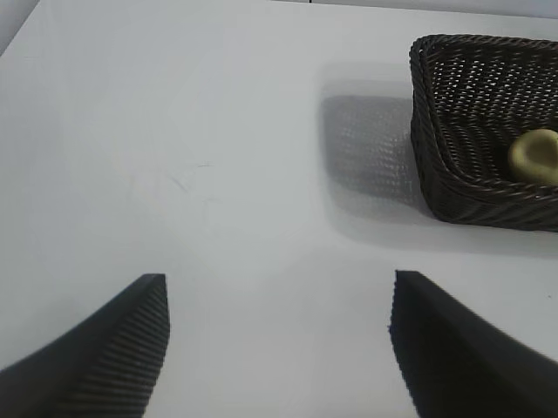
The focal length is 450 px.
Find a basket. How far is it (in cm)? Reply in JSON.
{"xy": [485, 91], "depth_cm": 49.3}
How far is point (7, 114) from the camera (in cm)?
48.0
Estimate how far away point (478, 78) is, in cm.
48.3
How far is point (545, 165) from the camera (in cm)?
44.1
